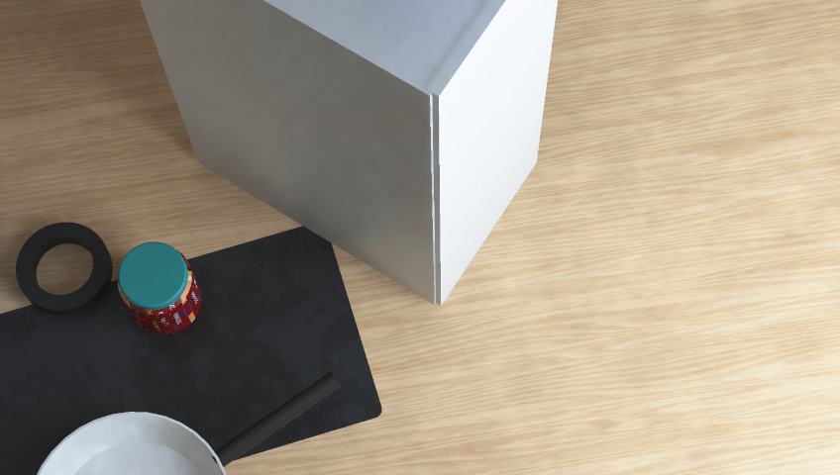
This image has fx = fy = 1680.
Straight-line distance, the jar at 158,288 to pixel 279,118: 0.30 m.
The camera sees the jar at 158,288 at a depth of 1.97 m.
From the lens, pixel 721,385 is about 2.03 m away.
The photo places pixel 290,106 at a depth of 1.75 m.
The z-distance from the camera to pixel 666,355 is 2.05 m.
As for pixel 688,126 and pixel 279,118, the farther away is pixel 688,126.
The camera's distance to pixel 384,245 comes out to 1.98 m.
